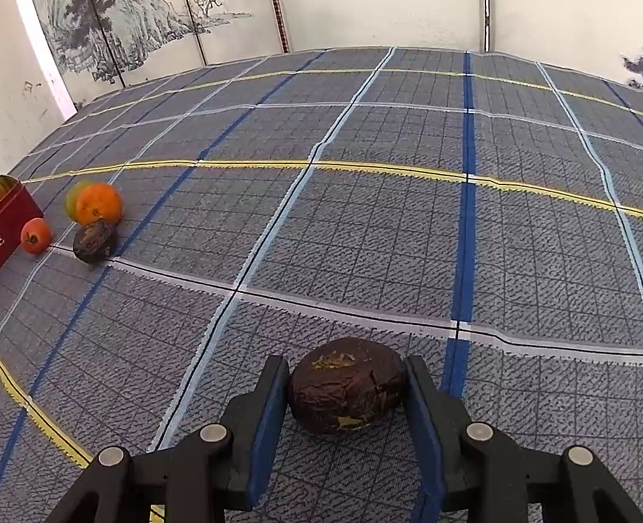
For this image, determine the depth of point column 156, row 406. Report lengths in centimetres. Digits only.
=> 13.2
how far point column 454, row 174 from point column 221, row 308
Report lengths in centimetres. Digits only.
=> 15.7
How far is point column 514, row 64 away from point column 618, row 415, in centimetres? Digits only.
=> 44.1
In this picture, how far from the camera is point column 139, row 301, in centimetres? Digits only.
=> 17.7
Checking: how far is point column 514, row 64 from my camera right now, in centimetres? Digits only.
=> 35.9
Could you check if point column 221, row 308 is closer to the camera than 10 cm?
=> no
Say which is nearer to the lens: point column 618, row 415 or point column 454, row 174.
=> point column 618, row 415
